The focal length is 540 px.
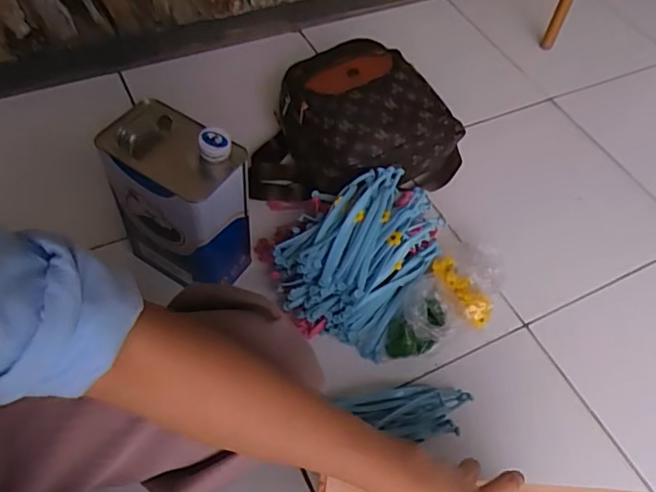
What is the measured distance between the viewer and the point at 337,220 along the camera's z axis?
0.78 meters

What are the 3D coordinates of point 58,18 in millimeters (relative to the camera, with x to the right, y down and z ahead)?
(-454, -384, 902)

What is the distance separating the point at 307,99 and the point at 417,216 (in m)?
0.26

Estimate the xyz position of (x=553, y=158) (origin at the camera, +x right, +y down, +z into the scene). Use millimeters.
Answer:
(429, -167, 1036)

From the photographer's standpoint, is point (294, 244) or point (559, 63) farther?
point (559, 63)

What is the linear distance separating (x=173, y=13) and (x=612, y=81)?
909mm

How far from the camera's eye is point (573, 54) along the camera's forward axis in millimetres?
1187

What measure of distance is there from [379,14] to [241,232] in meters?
0.70

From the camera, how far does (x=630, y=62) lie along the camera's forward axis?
46.35 inches

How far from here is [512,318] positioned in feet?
2.69

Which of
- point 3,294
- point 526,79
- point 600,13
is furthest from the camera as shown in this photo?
point 600,13

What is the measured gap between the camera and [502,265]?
84.6cm

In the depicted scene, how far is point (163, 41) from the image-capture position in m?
1.02

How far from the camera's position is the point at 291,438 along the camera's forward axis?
327 millimetres

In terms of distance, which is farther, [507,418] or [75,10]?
[75,10]

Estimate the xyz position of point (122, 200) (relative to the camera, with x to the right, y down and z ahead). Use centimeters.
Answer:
(-26.4, -5.9, 68.8)

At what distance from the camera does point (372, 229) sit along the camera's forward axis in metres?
0.75

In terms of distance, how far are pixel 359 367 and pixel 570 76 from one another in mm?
797

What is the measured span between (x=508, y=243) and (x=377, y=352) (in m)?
0.30

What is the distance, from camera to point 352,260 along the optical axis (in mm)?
749

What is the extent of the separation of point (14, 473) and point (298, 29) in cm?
98.3

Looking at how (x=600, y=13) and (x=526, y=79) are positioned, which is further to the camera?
(x=600, y=13)

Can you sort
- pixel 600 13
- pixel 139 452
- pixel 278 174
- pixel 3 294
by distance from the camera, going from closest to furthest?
pixel 3 294, pixel 139 452, pixel 278 174, pixel 600 13
